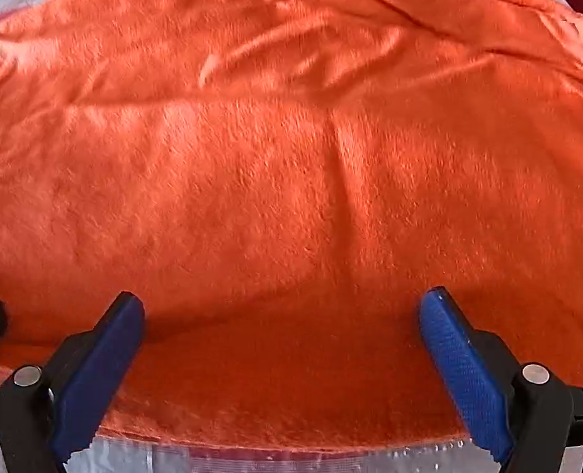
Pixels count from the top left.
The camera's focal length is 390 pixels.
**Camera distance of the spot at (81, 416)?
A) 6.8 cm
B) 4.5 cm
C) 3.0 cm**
A

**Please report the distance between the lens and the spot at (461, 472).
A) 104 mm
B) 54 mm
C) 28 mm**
A

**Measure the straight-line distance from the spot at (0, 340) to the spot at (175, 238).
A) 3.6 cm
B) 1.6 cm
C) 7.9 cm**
C

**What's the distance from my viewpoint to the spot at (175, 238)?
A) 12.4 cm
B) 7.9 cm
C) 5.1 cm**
A

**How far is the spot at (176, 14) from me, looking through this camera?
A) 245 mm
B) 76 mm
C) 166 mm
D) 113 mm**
C

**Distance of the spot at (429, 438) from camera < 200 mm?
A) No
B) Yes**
B

